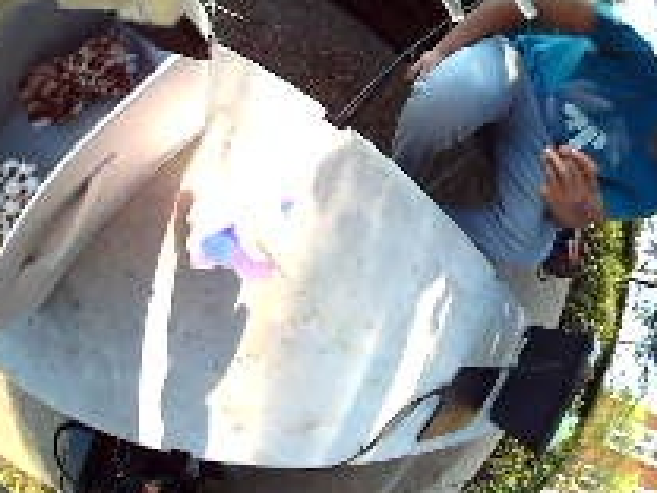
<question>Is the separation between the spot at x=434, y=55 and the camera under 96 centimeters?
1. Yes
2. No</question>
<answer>1</answer>
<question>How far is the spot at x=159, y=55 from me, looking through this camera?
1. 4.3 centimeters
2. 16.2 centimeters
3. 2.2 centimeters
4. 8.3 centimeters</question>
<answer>2</answer>
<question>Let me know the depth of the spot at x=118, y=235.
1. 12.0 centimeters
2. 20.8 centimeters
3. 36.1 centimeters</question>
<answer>2</answer>
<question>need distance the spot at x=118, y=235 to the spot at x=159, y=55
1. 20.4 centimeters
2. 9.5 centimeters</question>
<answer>1</answer>
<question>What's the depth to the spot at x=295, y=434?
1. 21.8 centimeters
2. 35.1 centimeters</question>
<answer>2</answer>
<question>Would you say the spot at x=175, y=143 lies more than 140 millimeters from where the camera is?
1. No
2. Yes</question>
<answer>2</answer>
